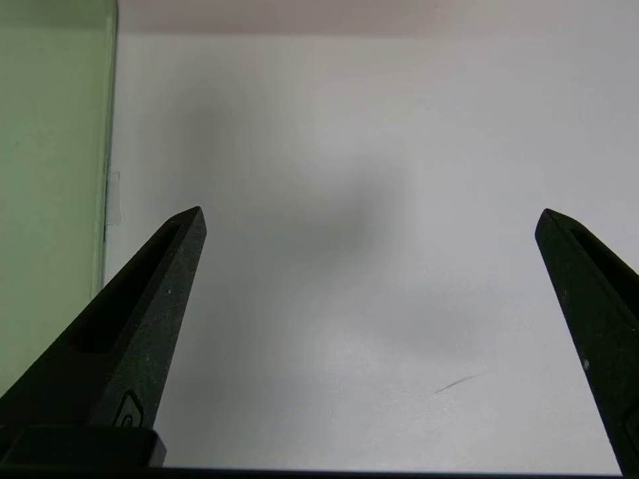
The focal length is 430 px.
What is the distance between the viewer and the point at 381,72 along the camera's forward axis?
261 millimetres

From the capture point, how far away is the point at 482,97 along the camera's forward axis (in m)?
0.26

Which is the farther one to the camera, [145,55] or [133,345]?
[145,55]

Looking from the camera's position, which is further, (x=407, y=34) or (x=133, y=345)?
(x=407, y=34)

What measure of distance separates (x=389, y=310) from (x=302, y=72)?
15.0 cm

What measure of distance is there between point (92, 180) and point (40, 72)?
73 mm

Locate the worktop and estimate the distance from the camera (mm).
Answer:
(335,400), 242 mm

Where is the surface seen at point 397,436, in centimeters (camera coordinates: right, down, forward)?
(4.4, 11.0, 24.0)

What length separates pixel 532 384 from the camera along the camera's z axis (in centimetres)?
24.3

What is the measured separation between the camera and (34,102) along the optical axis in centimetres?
25.5

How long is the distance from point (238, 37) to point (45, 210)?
15.1cm

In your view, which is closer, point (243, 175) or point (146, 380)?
point (146, 380)

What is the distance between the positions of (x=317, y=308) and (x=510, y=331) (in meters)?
0.11

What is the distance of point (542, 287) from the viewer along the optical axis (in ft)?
0.81

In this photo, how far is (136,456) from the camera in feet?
0.18

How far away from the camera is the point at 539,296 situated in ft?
0.81

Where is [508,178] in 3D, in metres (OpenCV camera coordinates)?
(0.113, -0.036, 0.255)

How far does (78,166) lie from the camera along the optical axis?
0.825 feet
